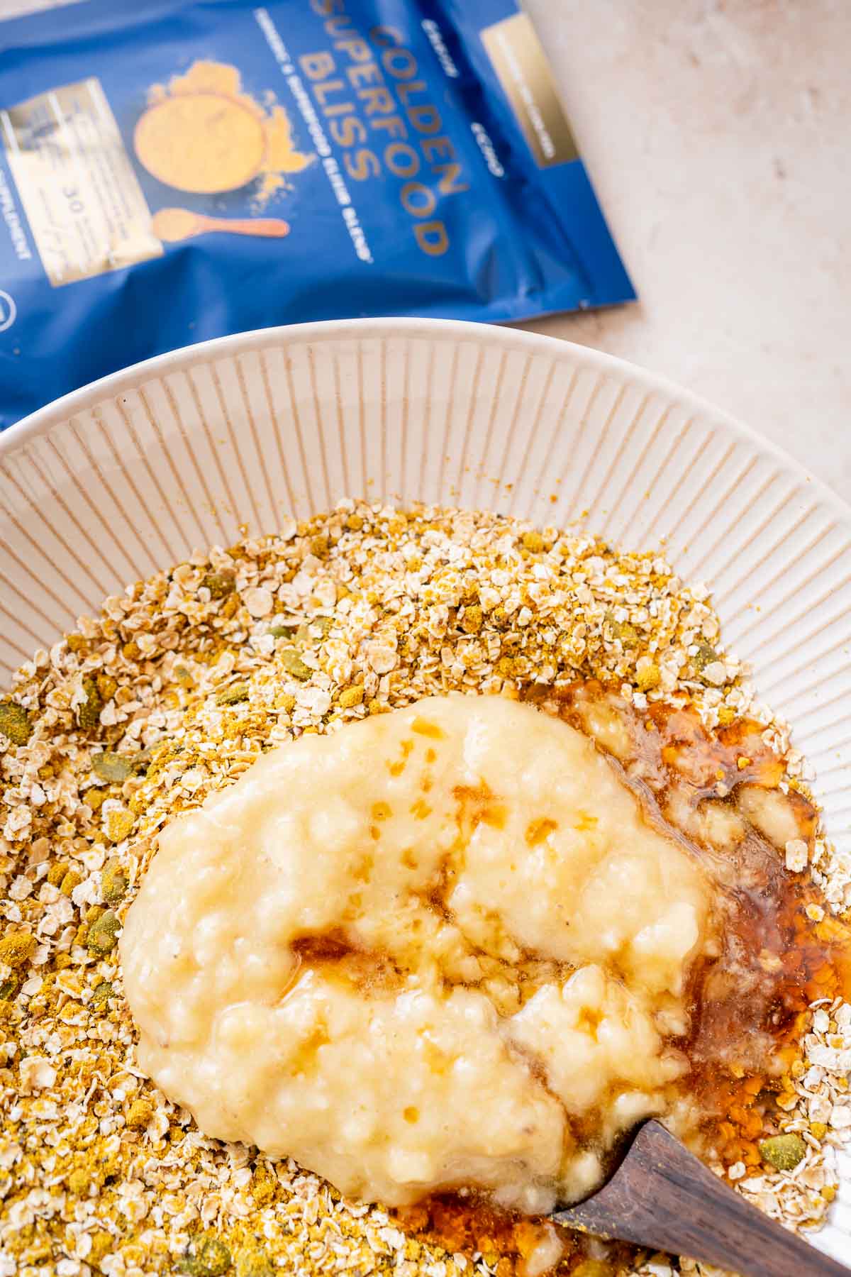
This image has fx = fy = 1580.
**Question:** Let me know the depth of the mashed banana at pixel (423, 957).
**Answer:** 35.3 cm.

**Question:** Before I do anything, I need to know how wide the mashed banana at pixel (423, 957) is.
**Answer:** 13.0 cm.

